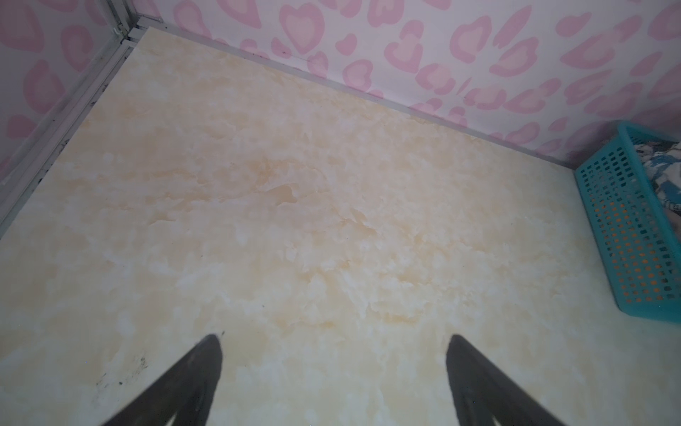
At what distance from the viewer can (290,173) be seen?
0.35 m

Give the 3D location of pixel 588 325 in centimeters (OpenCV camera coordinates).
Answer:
(41.2, 17.1, 38.5)

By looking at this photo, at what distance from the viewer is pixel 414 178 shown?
405mm

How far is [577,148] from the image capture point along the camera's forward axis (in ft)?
1.73

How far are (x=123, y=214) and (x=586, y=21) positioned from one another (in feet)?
2.18

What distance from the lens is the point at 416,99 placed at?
0.47 meters

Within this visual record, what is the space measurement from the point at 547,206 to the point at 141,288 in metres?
0.66

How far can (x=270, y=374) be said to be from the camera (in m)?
0.26

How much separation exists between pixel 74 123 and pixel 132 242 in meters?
0.18

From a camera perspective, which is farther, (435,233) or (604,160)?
(604,160)

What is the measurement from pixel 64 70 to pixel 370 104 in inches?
18.04

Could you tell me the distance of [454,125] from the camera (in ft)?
1.62

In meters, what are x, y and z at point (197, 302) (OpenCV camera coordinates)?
(-0.150, 0.093, 0.263)

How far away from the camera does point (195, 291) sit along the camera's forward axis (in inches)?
10.50

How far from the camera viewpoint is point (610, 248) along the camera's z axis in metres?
0.43

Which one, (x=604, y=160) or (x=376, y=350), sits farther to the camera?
(x=604, y=160)

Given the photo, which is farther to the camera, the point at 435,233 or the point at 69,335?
the point at 435,233
